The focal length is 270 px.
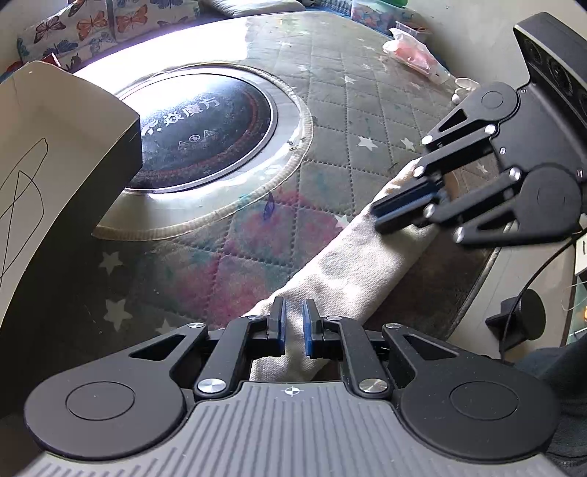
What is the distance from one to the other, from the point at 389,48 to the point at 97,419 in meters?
0.638

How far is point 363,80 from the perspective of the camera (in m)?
0.368

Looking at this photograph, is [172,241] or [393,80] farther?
[393,80]

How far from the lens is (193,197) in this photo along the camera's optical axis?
0.735 feet

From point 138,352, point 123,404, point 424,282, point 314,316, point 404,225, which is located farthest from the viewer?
point 424,282

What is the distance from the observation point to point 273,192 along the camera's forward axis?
9.22 inches

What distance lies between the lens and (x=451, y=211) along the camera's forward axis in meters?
0.140

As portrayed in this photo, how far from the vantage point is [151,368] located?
0.199 ft

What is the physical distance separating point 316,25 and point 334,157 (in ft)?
1.628

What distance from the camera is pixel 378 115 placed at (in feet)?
1.049

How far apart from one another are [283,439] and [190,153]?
263 mm

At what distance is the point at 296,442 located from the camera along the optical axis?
4.1cm

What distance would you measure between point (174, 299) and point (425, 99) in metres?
0.456

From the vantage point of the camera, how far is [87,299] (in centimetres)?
16.5

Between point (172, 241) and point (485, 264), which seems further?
point (485, 264)

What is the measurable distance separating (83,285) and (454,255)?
1.069 feet

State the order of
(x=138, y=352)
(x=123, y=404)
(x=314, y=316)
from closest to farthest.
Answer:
(x=123, y=404), (x=138, y=352), (x=314, y=316)

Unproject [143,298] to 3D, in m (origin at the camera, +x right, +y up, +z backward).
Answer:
(-0.108, -0.042, -0.175)

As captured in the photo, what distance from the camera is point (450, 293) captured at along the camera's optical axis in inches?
8.25

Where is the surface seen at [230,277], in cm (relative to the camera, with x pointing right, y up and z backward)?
(-4.5, -2.7, -19.3)

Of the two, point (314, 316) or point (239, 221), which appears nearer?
point (314, 316)

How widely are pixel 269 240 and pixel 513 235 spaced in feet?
0.550

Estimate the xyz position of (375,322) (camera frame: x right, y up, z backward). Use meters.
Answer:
(0.061, -0.060, -0.189)
